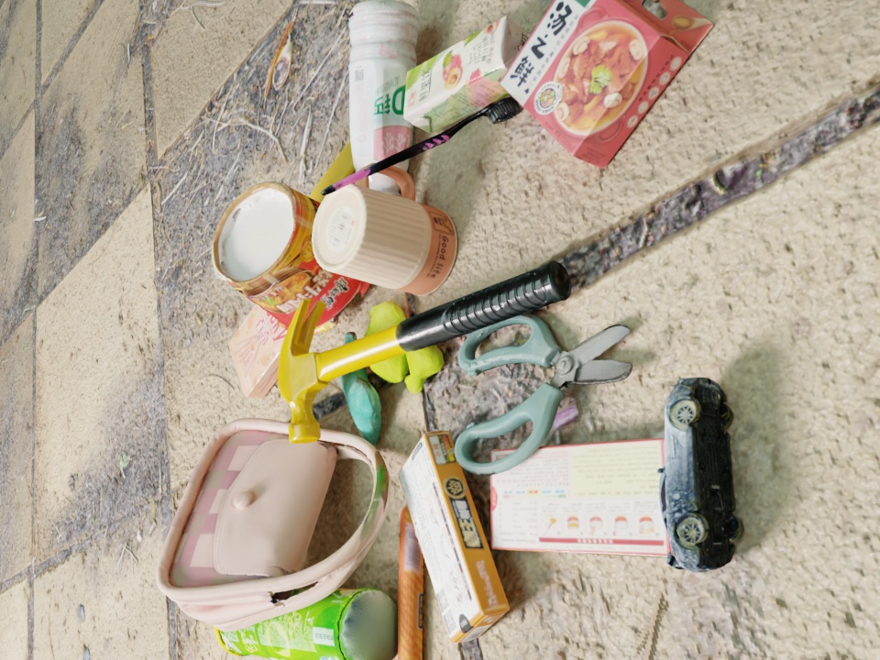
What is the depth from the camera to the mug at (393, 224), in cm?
75.6
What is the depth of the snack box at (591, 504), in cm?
60.3
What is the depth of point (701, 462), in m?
0.51
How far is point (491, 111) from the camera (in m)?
0.70
